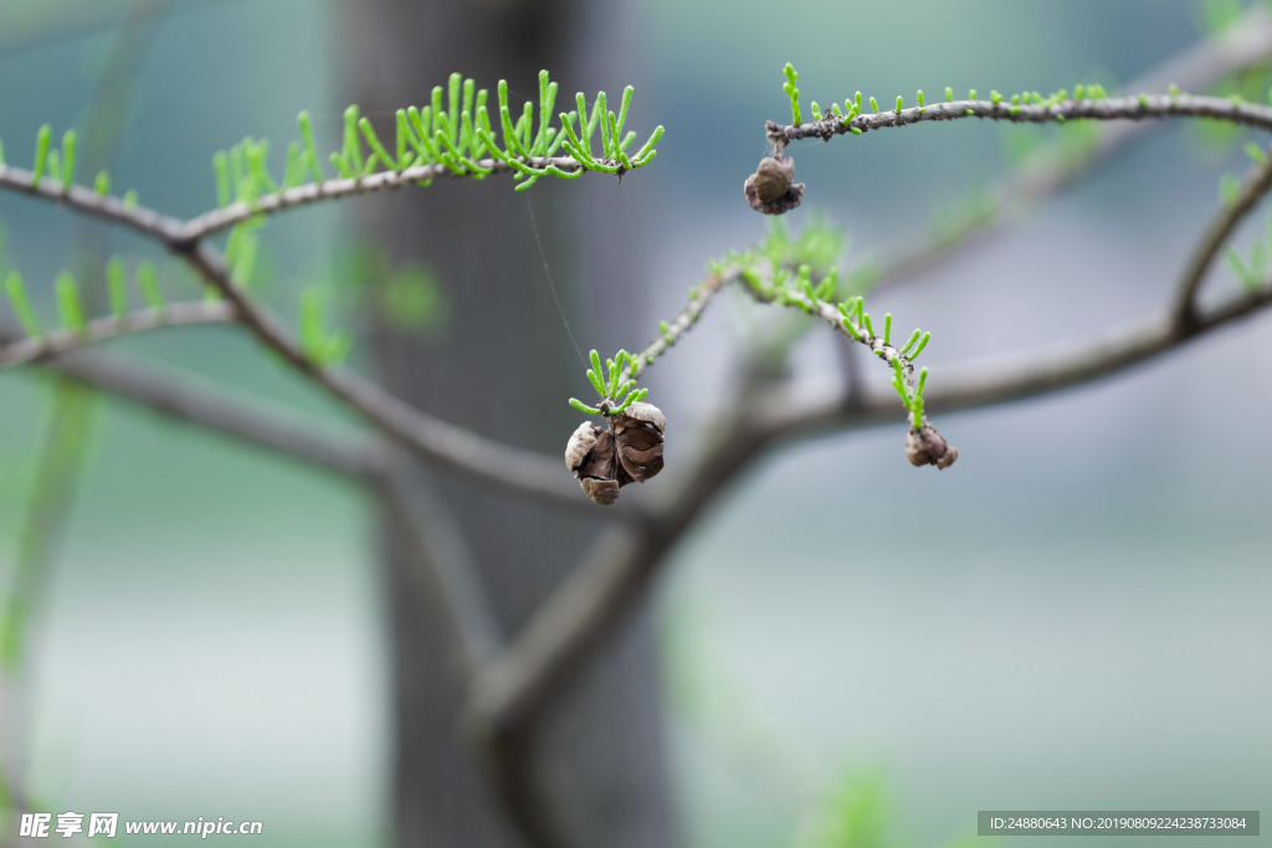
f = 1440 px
Input: Find the depth of the thin spider silk thread at pixel (552, 284). A rough figure will do.
Output: 42 centimetres
Input: Can you measure the thin spider silk thread at pixel (552, 284) to the dried seed cone at pixel (617, 452)? A rough figure will do.
Output: 13 centimetres
Input: In this picture, how far from the camera is the thin twig at pixel (357, 188)? A rough figure will do.
Output: 37 centimetres
Input: Need depth of the dried seed cone at pixel (617, 452) from the camera. A rough figure will do.
Output: 31 centimetres
Input: Distance of the spot at pixel (598, 446) from camera < 70 centimetres?
Output: yes
